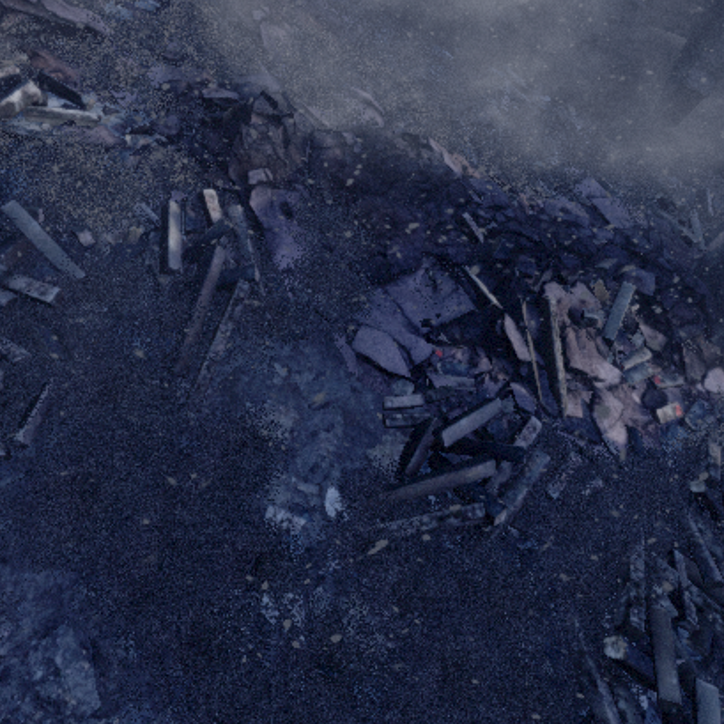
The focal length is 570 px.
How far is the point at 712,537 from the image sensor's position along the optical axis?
7.93 metres

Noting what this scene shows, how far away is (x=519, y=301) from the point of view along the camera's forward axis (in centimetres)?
835

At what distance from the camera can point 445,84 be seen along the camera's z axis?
36.1 feet

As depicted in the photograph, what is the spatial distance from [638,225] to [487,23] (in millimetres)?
5181

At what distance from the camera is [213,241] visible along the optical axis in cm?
682

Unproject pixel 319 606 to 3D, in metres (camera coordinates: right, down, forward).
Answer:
(-0.42, 2.28, 5.83)

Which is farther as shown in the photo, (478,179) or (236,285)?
(478,179)

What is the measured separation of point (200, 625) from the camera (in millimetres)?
5266

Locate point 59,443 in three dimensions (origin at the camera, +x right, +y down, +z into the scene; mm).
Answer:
(-2877, 733, 5415)

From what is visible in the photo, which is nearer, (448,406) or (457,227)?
(448,406)

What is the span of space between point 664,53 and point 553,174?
4722 millimetres

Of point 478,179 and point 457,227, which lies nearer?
point 457,227

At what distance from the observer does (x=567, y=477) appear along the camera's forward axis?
7343 mm

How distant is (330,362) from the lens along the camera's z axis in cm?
722

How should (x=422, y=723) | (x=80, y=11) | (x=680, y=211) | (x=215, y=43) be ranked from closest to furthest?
(x=422, y=723)
(x=80, y=11)
(x=215, y=43)
(x=680, y=211)

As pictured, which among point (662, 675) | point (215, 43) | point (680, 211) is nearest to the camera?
point (662, 675)

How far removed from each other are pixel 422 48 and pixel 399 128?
2.84 m

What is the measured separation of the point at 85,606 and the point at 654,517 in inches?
257

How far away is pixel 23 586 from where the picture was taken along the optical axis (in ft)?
16.2

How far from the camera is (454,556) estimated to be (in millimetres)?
6554

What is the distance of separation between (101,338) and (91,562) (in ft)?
7.56

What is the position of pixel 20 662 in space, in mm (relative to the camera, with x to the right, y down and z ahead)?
(-2699, 2316, 4735)

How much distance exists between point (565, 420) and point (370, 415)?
2895 millimetres
